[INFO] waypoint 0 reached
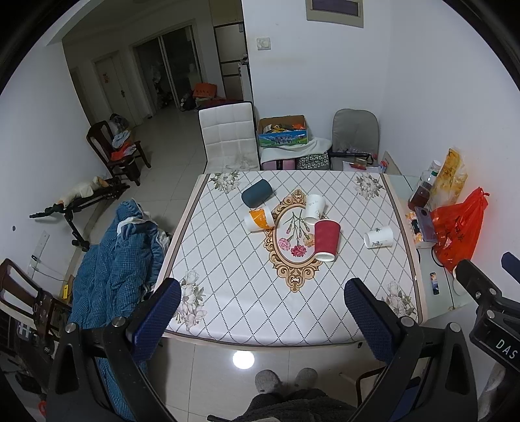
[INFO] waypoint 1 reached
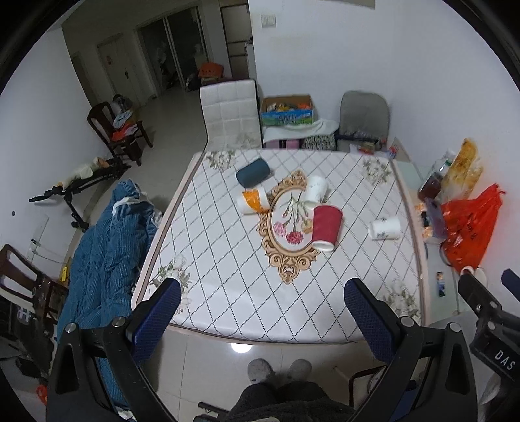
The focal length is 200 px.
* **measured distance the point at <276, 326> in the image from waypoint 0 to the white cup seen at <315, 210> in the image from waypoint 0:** 0.39 m
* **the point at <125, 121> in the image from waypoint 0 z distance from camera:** 2.91 m
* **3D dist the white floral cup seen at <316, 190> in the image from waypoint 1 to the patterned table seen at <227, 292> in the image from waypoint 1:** 0.39 m
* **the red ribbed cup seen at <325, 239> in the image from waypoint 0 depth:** 0.57 m
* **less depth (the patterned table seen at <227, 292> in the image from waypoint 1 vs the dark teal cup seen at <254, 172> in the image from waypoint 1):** the patterned table
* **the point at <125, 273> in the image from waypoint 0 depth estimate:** 0.88 m
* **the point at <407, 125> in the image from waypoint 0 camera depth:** 0.88 m
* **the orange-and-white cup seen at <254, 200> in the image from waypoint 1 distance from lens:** 0.58 m
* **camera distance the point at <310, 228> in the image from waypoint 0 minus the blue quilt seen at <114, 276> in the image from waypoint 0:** -0.21 m
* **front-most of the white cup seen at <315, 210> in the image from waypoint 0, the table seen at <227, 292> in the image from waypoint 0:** the table
